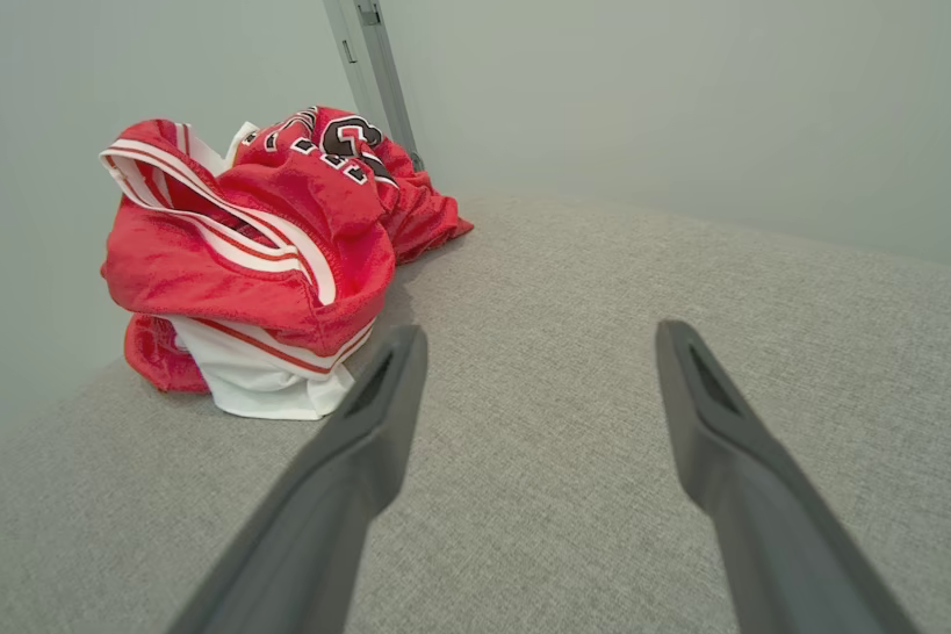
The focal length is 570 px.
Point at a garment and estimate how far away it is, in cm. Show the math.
Position in the image: (265, 235)
Edge pixels: (145, 376), (345, 113)
Size in the image = sqrt((345 - 145)^2 + (376 - 113)^2) = 330 px
Real size: about 21.8 cm
Distance from the camera = focal length * real size / size in the image = 570 * 21.8 / 330 = 37.7 cm
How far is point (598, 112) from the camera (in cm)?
79.0
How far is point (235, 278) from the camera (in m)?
0.307
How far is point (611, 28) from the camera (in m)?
0.718
